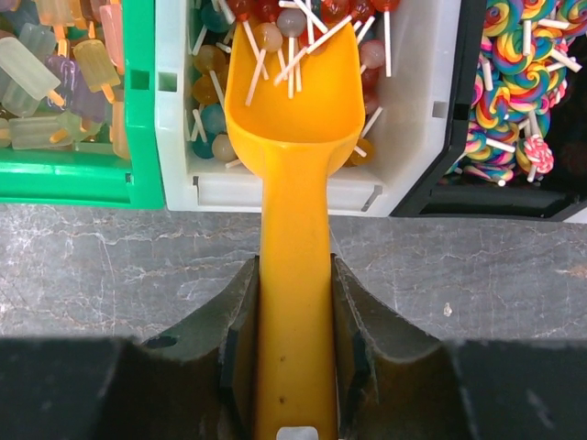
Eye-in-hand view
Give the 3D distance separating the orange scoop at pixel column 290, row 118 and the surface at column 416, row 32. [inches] 2.8 inches
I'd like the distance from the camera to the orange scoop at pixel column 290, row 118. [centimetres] 16.3 centimetres
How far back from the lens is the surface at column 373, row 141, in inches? 8.7 inches
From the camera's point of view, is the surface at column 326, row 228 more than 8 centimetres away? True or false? true
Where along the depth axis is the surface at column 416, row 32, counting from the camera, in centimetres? 17.6 centimetres
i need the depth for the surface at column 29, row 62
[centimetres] 18.7 centimetres
